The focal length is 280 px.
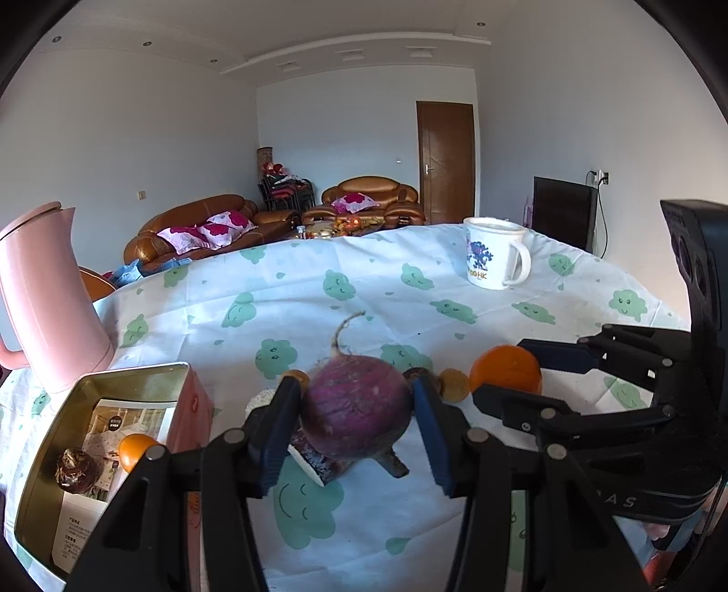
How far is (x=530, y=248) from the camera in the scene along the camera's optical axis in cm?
45.0

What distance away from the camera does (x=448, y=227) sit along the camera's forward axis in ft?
1.620

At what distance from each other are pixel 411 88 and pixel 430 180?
1.577 meters

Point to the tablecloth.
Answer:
[319,273]

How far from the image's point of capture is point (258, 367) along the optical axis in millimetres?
259

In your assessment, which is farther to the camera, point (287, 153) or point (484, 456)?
point (287, 153)

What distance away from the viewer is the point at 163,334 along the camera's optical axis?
31.6cm

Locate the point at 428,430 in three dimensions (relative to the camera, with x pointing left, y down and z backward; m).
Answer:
(-0.025, 0.042, -0.090)

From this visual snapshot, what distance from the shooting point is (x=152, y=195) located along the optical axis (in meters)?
2.132

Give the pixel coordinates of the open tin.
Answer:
[114,387]

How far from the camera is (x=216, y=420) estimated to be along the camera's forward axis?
199 mm

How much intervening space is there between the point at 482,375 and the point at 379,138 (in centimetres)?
441.3

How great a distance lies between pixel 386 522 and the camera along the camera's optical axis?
12.6 cm

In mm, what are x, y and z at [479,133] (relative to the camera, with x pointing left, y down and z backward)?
(-1898, -2739, -3330)

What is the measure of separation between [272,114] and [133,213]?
2989 millimetres

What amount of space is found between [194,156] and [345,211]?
208.4 cm

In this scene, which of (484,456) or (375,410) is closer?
(484,456)

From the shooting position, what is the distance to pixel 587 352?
11.8 cm

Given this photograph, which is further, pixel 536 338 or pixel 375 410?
pixel 536 338

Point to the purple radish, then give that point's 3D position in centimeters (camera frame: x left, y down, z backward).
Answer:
(357, 405), at (-0.1, 3.6, -10.2)
